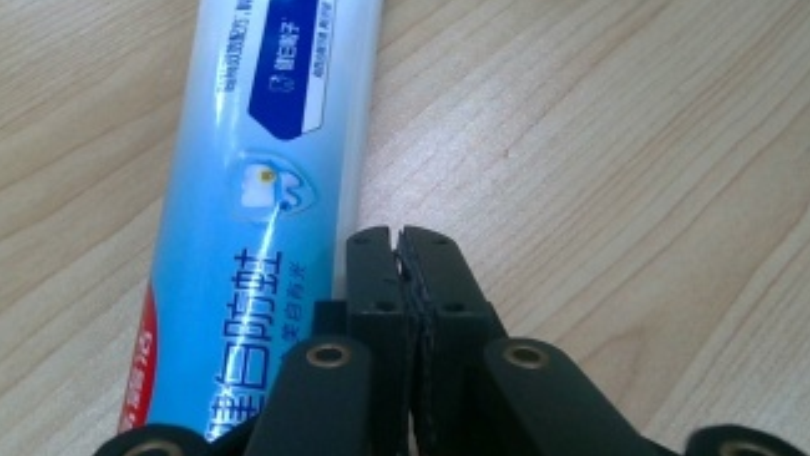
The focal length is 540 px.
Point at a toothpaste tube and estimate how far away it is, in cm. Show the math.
Location: (260, 203)
Edges: (169, 191), (352, 226)
Span in pixels = √((352 - 169)² + (226 - 191)²) = 186 px
Actual span ≈ 3.7 cm
Distance from the camera = focal length · actual span / span in pixels = 540 · 3.7 / 186 = 10.7 cm
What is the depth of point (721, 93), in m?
0.15
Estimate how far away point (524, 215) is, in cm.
13.8
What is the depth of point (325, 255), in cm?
9.4
